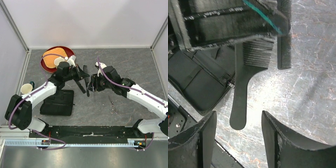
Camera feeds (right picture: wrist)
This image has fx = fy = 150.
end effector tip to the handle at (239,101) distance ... 0.5 inches.
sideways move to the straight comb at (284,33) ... 1.5 inches to the right.
